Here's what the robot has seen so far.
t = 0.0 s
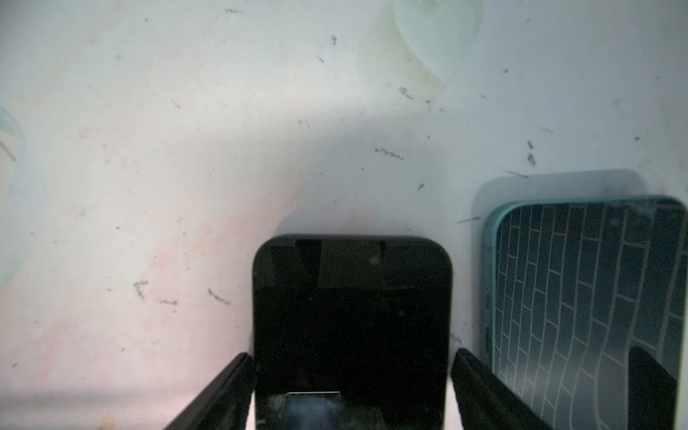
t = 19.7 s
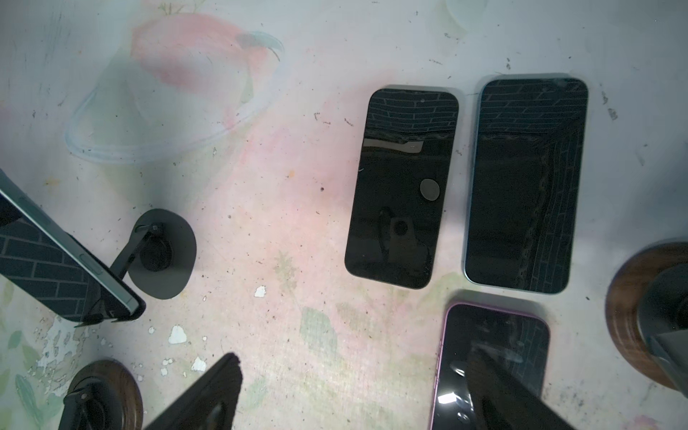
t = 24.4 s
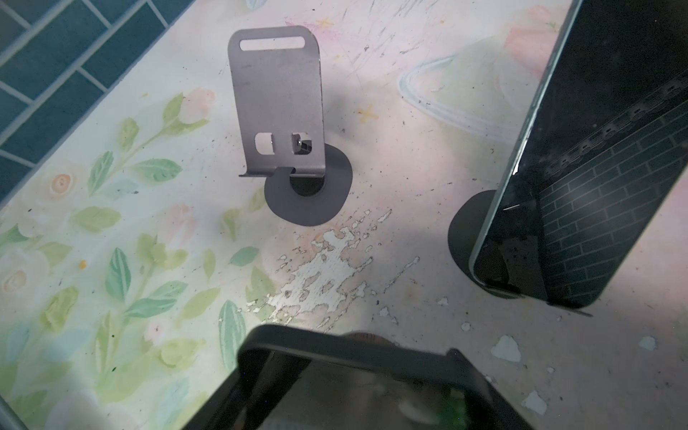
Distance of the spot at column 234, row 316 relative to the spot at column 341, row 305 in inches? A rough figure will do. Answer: Approximately 4 inches.
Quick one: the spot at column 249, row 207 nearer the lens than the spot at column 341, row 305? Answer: No.
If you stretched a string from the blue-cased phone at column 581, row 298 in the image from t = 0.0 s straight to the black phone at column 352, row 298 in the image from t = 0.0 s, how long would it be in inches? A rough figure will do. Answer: Approximately 3 inches.
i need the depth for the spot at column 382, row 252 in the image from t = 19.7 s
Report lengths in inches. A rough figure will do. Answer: Approximately 8 inches.
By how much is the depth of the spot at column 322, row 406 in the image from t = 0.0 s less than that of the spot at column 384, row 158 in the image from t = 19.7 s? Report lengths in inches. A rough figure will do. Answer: 4 inches.
